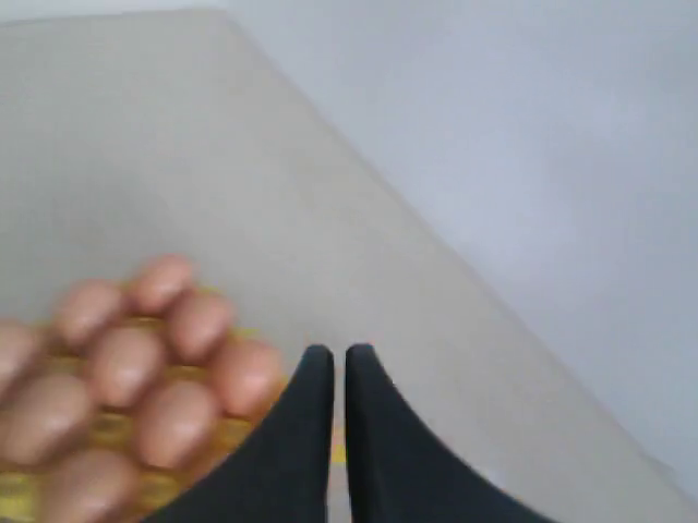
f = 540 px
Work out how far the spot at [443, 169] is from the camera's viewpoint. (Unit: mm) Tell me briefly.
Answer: The spot at [443, 169] has a depth from the camera of 557mm.
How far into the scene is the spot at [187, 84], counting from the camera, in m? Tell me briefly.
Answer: The spot at [187, 84] sits 0.65m from the camera.
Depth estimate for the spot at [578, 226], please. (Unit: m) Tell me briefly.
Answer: The spot at [578, 226] is at a depth of 0.45m.
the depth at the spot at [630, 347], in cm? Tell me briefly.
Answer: The estimated depth of the spot at [630, 347] from the camera is 44cm.
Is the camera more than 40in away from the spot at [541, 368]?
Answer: No
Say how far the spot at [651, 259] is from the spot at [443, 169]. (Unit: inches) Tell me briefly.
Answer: The spot at [651, 259] and the spot at [443, 169] are 9in apart.
